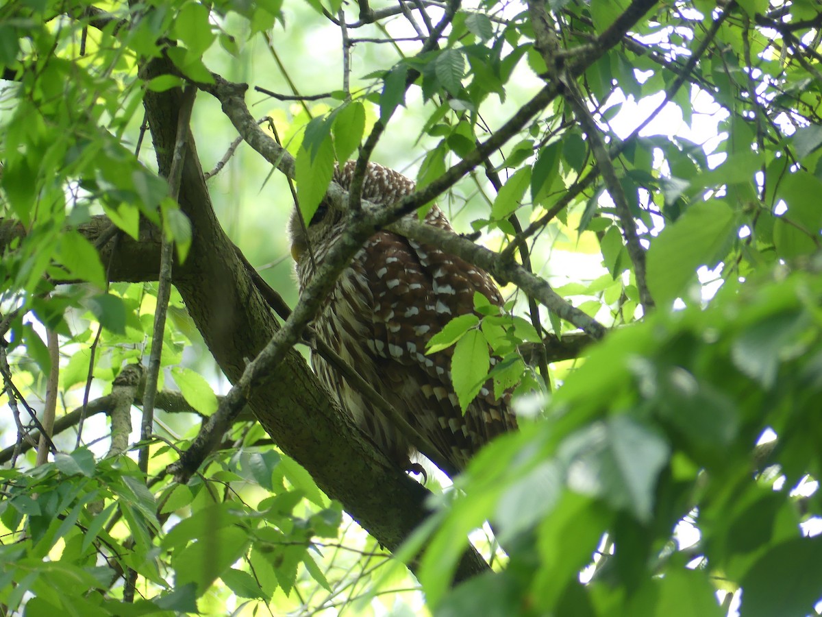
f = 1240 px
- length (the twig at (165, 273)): 44.0 centimeters
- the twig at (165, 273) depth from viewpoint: 140.7 centimeters
